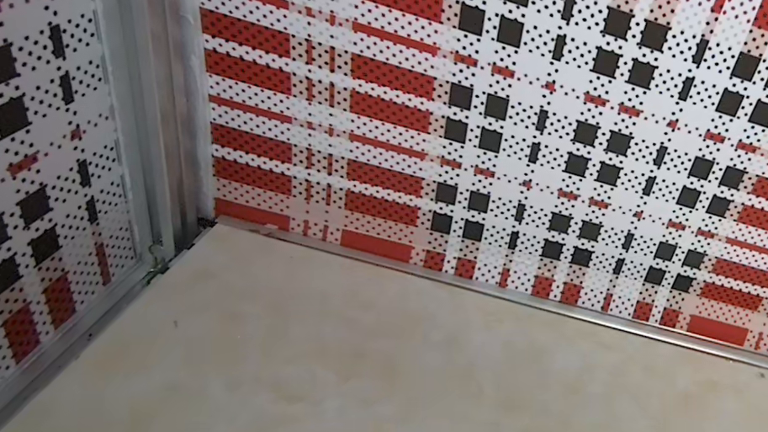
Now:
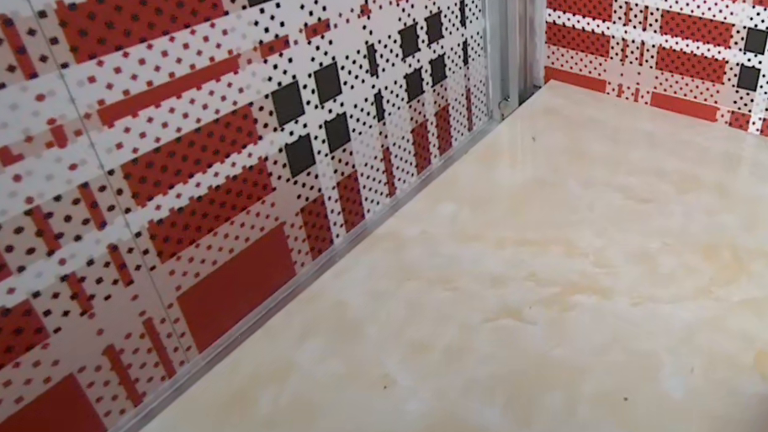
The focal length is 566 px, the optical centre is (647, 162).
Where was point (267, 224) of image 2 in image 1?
out of view
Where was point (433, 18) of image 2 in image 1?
[32, 197]
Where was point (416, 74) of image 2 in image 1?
[6, 264]
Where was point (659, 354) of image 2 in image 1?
out of view
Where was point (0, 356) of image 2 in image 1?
out of view
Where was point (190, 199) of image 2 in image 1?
out of view
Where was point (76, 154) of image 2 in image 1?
out of view
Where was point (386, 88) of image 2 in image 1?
out of view
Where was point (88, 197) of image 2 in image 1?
out of view
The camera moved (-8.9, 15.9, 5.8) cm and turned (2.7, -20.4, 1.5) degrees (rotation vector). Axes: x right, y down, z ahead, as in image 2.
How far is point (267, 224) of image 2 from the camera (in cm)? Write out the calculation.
Match in image 1: out of view, so can't triangulate
Depth by eye ≈ 33.9 cm
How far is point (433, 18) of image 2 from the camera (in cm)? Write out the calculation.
Match in image 1: (32, 197)
Lens distortion: small, but non-square pixels can throw off triangulation
Depth by eye ≈ 44.8 cm
